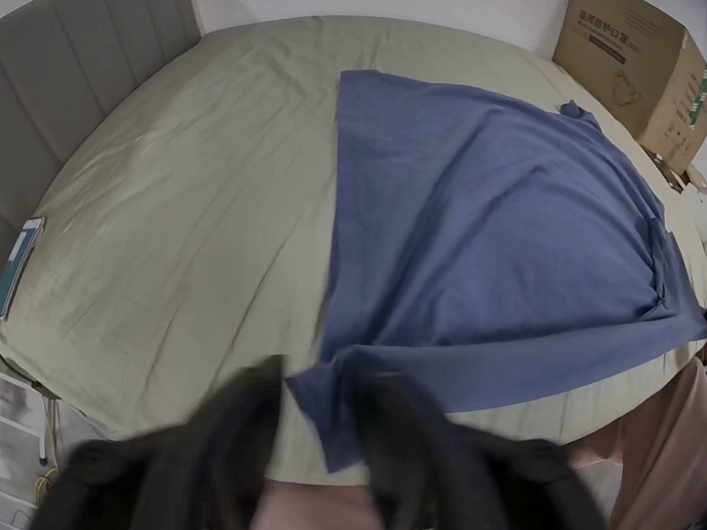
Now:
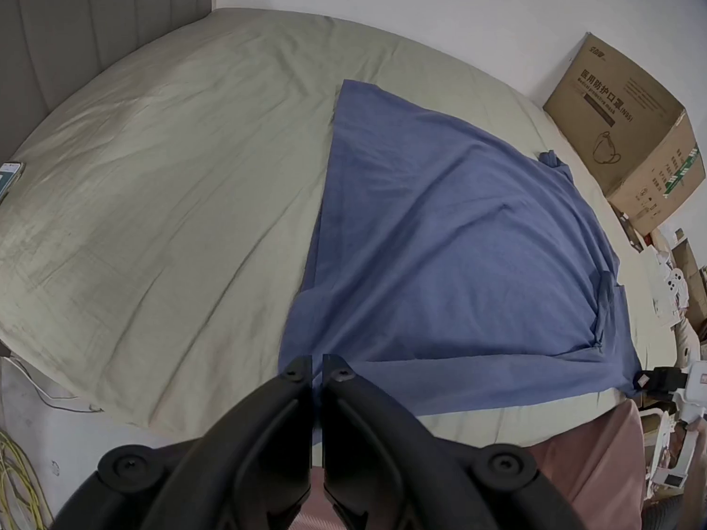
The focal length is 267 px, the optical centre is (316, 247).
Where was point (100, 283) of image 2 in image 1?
[126, 319]
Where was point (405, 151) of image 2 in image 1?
[419, 131]
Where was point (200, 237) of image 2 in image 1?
[216, 259]
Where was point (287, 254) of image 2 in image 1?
[308, 262]
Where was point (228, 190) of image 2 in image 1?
[240, 206]
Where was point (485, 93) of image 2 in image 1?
[490, 56]
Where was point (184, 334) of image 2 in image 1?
[211, 360]
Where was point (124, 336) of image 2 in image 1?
[154, 369]
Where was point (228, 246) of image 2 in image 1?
[245, 264]
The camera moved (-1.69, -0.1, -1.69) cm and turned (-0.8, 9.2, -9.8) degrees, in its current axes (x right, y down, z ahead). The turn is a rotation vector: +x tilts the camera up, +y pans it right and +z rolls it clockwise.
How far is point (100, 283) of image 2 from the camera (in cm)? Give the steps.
Same point in image 1: (126, 319)
Lens distortion: too large to triangulate
Estimated depth: about 17.4 cm
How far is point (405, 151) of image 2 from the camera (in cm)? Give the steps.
Same point in image 1: (419, 131)
Lens distortion: too large to triangulate
Estimated depth: about 32.7 cm
